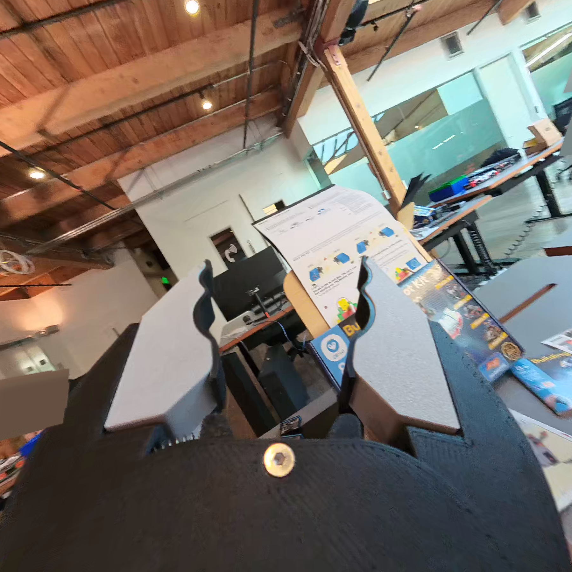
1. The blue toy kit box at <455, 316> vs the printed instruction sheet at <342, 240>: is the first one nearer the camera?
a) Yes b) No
a
